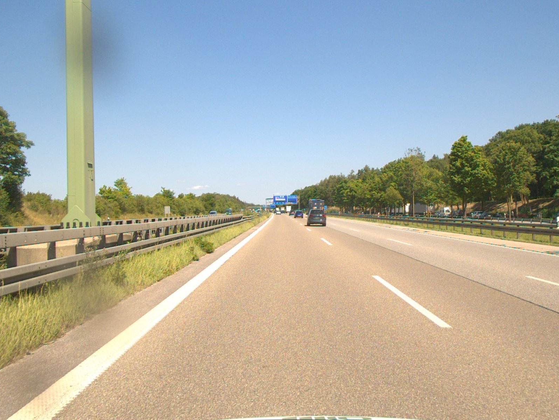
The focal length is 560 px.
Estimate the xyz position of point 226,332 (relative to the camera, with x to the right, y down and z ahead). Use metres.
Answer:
(-0.64, 1.43, 6.94)

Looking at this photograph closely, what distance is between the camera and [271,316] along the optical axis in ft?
26.1

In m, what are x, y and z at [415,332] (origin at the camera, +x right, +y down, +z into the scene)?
(1.69, 1.45, 6.97)

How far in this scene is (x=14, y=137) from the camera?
56013mm

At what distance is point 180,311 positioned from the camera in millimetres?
8335

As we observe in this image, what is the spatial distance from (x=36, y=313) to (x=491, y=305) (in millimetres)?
6572

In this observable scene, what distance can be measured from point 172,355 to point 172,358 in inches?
2.4

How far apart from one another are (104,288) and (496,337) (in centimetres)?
575

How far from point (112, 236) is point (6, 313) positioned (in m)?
6.88

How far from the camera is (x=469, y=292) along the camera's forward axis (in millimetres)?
10308

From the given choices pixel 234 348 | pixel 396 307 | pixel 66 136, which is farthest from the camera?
pixel 66 136

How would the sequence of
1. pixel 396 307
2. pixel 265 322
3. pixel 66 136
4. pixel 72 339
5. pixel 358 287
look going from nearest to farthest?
pixel 72 339 < pixel 265 322 < pixel 396 307 < pixel 358 287 < pixel 66 136

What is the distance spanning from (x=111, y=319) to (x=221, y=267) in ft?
22.3

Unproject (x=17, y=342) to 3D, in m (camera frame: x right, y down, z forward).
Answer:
(-2.61, 1.26, 5.72)

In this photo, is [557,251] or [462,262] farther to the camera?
[557,251]

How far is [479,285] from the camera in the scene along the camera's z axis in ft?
36.5

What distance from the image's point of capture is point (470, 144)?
7070 cm

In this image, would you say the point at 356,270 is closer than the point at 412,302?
No

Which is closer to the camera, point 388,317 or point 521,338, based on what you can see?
point 521,338

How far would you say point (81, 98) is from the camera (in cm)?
1300

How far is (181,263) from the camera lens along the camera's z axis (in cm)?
1433

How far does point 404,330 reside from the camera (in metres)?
7.01

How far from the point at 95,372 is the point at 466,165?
69.3m
